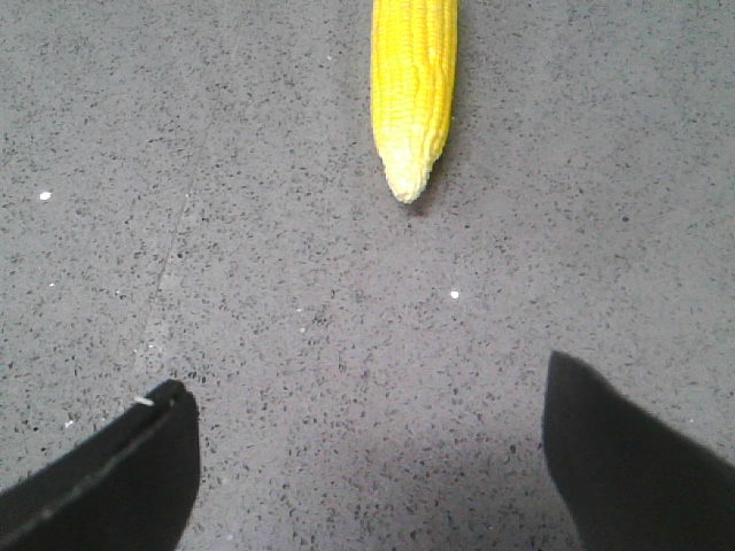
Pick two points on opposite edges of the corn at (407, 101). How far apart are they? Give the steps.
True span ≈ 4.3 cm
Edges: (371, 101), (451, 101)
Span in pixels = 451 - 371 = 80 px
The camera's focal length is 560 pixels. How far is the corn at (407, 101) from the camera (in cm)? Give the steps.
Distance = focal length * true span / span in pixels = 560 * 4.3 / 80 = 30.1 cm
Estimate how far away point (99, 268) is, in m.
0.291
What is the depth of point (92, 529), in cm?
7.5
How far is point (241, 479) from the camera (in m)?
0.239
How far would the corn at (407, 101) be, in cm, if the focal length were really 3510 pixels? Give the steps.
Distance = focal length * true span / span in pixels = 3510 * 4.3 / 80 = 188.7 cm
